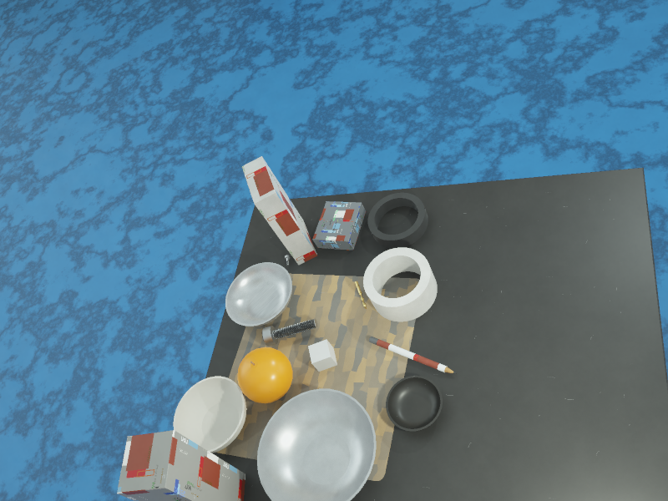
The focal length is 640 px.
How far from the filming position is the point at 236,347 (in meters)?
1.07

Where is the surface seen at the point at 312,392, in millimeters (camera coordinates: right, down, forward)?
(-31, 204, 917)

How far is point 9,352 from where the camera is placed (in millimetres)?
2184

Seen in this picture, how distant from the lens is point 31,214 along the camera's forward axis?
2.58m

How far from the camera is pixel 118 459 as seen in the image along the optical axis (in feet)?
5.89

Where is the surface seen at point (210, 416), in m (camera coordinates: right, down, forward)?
(-0.193, 0.260, 1.004)

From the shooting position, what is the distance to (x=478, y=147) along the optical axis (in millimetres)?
1973

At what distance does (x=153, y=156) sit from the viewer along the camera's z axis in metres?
2.52

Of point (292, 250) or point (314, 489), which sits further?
point (292, 250)

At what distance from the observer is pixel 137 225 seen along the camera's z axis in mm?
2321

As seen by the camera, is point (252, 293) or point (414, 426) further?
point (252, 293)

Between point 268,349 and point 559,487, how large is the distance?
1.437 feet

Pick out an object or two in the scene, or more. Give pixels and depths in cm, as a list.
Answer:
- cube (322,355): 96.4 cm
- pen (410,355): 93.8 cm
- bowl (316,448): 91.3 cm

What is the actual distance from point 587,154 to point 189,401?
1352mm

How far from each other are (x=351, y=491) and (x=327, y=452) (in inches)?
2.96

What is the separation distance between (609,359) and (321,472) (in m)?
0.42

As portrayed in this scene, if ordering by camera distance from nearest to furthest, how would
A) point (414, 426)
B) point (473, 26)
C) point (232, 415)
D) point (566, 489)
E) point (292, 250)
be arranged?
1. point (566, 489)
2. point (414, 426)
3. point (232, 415)
4. point (292, 250)
5. point (473, 26)

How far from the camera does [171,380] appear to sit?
1.89 meters
